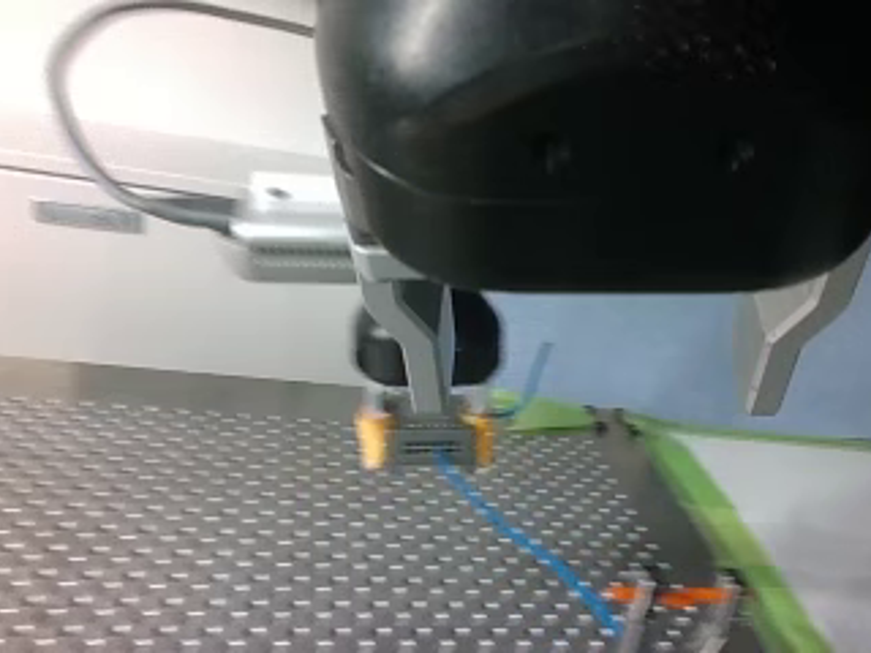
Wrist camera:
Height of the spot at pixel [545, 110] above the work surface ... 28.1 centimetres
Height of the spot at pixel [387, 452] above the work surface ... 8.7 centimetres
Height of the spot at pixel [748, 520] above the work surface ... 0.0 centimetres
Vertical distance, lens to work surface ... 28.7 centimetres
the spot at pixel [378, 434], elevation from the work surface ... 9.6 centimetres
